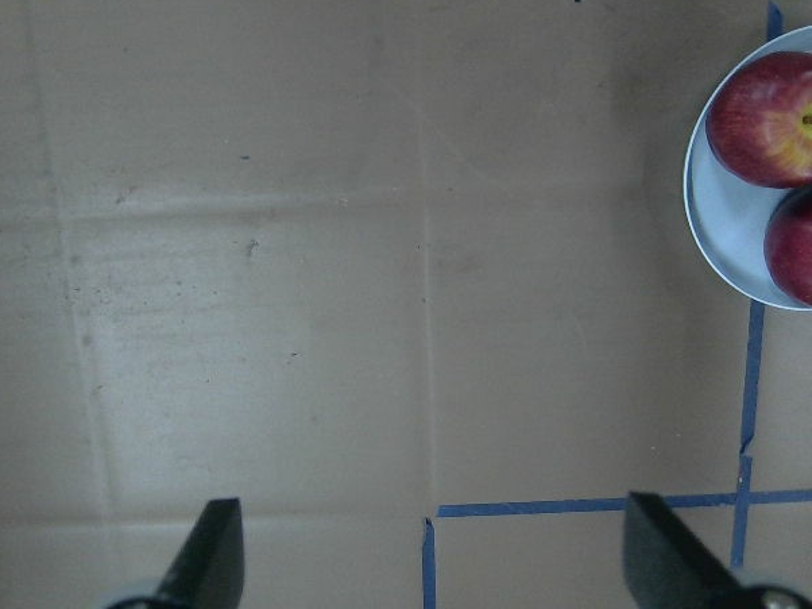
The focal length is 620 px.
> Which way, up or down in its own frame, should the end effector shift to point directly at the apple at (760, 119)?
up
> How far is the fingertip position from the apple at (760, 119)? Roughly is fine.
31 cm
